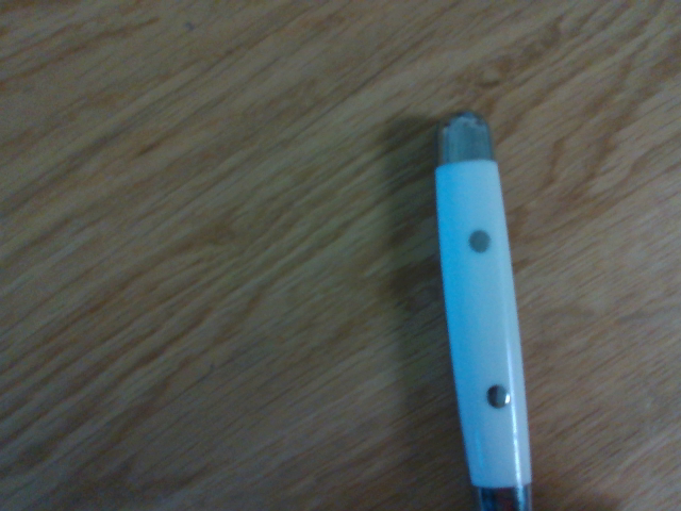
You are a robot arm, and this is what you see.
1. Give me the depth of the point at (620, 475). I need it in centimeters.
Its depth is about 16.0 cm.
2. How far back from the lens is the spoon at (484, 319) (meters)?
Estimated at 0.143 m.
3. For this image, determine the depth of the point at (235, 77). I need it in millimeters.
The depth is 159 mm.
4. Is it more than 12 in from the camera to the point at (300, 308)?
nope
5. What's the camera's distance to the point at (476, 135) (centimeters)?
Maybe 14.7 cm.
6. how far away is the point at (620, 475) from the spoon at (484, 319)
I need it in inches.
Somewhere around 2.3 in.
